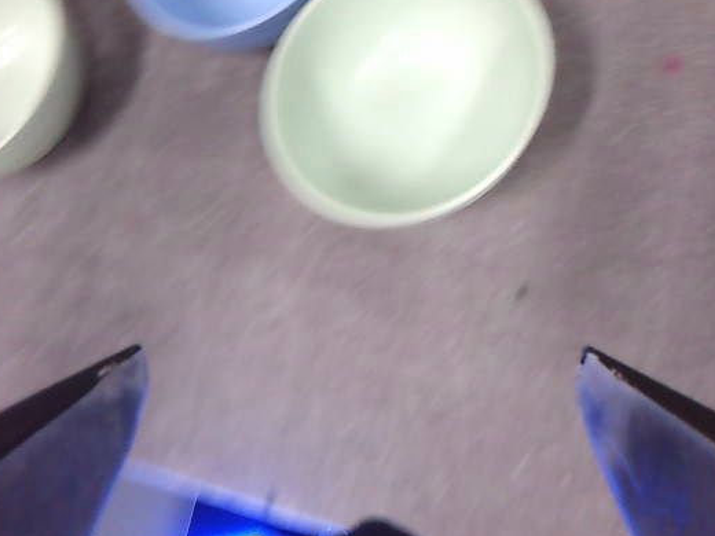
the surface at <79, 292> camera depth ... 38.0 cm
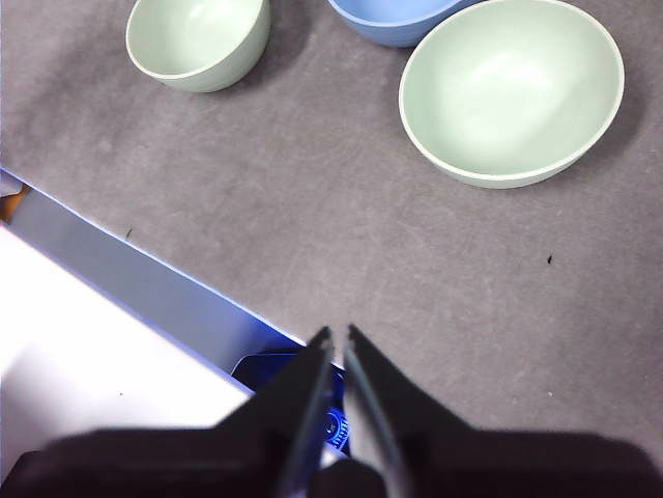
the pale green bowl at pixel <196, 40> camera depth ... 45.9 cm
